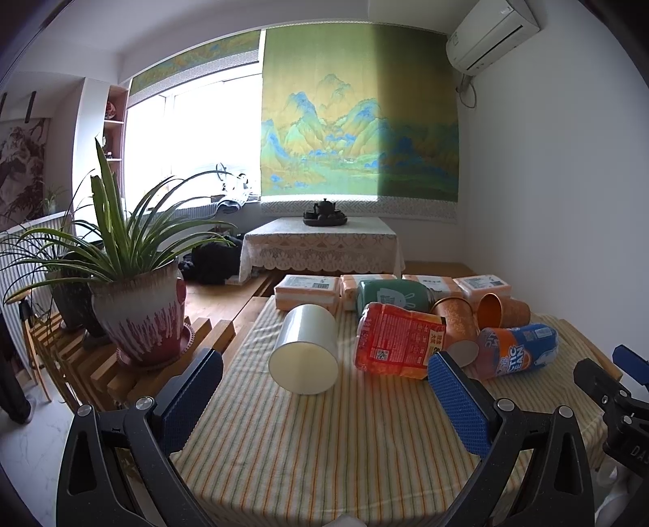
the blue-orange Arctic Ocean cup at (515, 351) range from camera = 23 cm
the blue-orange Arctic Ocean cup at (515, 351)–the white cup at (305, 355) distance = 25 cm
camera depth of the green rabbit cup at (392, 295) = 36 cm
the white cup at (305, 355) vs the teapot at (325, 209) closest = The white cup
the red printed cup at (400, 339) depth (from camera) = 25 cm
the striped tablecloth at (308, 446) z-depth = 19 cm
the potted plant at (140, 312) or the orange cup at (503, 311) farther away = The orange cup
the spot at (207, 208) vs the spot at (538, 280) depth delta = 87 cm
